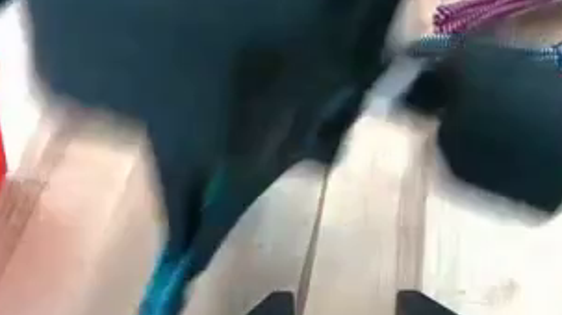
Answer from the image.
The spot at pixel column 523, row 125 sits 141 mm from the camera.
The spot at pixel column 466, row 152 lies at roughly 144 mm from the camera.
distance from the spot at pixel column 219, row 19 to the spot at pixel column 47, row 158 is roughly 209 mm
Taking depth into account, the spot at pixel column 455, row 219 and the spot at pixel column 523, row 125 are 116 mm apart.
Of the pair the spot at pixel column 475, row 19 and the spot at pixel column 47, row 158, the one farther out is the spot at pixel column 475, row 19.
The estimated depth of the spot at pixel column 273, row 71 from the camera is 98 mm.
